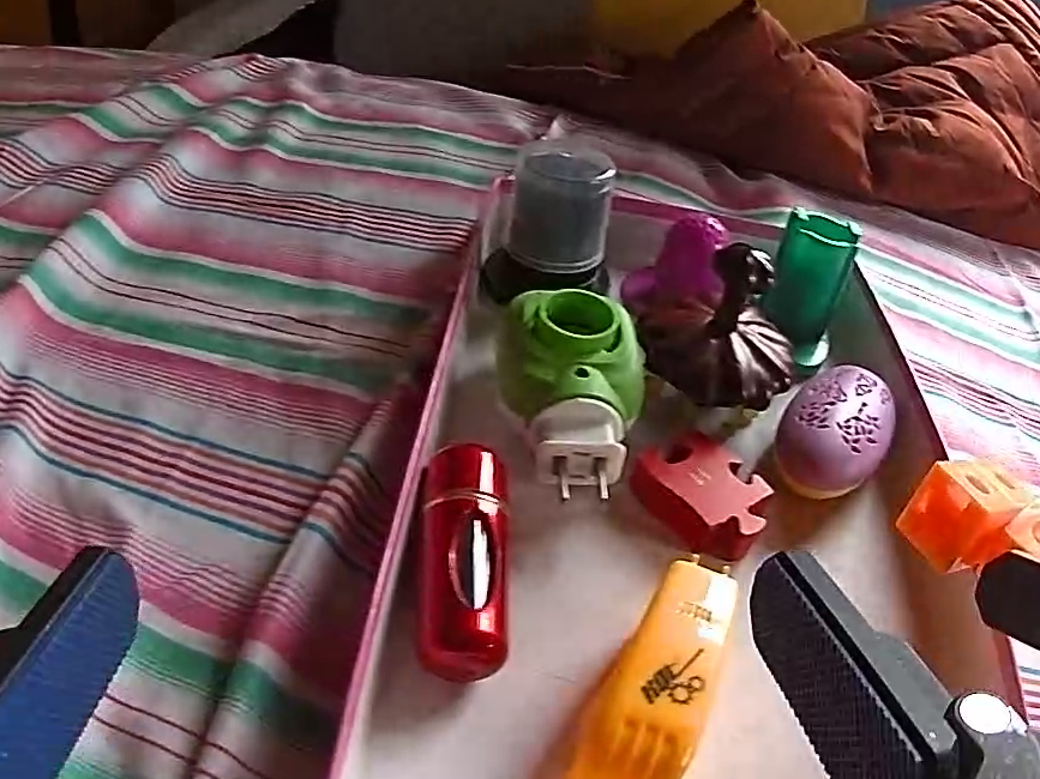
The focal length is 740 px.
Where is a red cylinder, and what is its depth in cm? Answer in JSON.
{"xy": [464, 484], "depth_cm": 21.5}
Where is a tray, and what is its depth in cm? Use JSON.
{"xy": [438, 766], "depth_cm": 16.7}
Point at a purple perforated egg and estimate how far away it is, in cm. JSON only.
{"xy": [839, 426], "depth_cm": 23.3}
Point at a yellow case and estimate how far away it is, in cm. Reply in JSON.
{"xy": [644, 717], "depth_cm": 15.0}
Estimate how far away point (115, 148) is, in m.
0.440
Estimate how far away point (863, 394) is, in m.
0.249
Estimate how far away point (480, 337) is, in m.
0.304
